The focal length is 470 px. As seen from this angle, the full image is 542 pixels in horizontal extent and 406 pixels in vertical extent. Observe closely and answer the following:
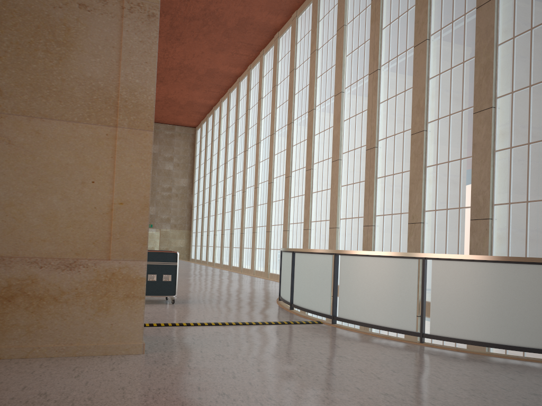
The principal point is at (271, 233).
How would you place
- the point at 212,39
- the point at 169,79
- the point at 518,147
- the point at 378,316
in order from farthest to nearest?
the point at 169,79 → the point at 212,39 → the point at 518,147 → the point at 378,316

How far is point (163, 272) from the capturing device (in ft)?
44.4

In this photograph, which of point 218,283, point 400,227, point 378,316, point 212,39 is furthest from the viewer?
point 212,39

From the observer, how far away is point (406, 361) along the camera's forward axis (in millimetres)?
7549

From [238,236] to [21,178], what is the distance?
112 feet

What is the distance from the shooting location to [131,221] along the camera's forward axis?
7319 mm

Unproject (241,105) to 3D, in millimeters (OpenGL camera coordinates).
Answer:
(-2707, 11571, -42397)

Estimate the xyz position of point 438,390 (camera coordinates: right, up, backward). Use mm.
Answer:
(2145, -2016, -5997)

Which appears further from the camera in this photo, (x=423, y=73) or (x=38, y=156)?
(x=423, y=73)

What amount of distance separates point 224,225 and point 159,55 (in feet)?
53.3

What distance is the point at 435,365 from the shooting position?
7378 mm

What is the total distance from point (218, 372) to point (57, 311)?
260 cm

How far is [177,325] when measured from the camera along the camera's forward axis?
996 centimetres

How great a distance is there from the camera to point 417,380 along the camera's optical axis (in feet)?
21.2

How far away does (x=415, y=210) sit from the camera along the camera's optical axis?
17.9 metres

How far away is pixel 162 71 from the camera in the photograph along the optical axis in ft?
138

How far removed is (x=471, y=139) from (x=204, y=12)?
74.1 feet

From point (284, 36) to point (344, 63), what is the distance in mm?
10345

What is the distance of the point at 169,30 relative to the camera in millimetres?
34220

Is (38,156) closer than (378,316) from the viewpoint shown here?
Yes

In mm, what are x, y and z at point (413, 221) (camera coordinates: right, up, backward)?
(5474, 479, -18041)

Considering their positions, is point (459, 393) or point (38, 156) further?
point (38, 156)

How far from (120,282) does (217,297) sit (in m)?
8.85
